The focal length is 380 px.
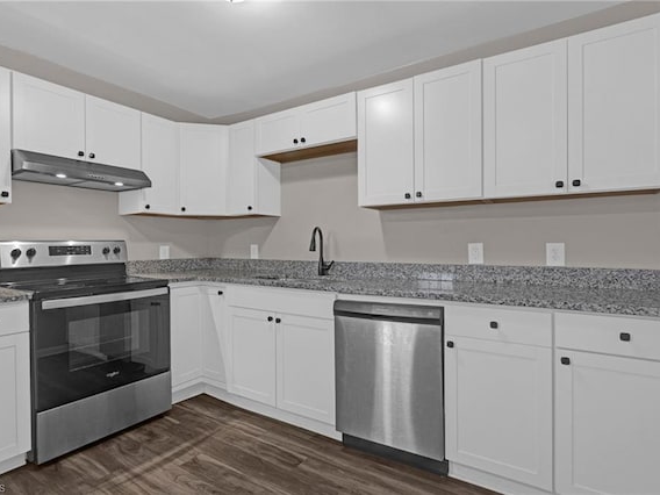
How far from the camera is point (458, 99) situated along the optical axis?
2.26 m

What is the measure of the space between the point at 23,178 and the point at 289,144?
5.91 ft

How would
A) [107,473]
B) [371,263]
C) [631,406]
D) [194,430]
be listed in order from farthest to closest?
[371,263] > [194,430] > [107,473] > [631,406]

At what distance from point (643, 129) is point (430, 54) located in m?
1.42

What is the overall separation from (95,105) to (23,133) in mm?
525

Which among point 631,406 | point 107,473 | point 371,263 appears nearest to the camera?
point 631,406

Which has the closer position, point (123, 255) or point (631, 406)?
point (631, 406)

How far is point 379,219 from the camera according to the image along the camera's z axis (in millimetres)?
2938

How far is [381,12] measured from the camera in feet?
7.21

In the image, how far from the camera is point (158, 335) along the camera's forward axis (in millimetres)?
2700

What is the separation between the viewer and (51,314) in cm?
211

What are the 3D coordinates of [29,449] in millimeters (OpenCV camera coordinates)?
(-1604, 1076, 2035)

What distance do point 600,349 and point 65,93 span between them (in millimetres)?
3395

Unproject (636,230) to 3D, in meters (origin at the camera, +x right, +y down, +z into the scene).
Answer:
(1.66, -0.09, 2.09)

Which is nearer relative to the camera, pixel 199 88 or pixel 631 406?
pixel 631 406

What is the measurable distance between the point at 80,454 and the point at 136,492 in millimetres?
578

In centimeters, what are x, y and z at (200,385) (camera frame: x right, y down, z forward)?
(-105, 111, 309)

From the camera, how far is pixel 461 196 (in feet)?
7.47

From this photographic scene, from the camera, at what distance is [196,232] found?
3884 millimetres

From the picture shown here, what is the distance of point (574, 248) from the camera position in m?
2.23

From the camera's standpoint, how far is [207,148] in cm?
341

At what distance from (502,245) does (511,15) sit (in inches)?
53.6

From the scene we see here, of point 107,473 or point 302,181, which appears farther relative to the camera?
point 302,181
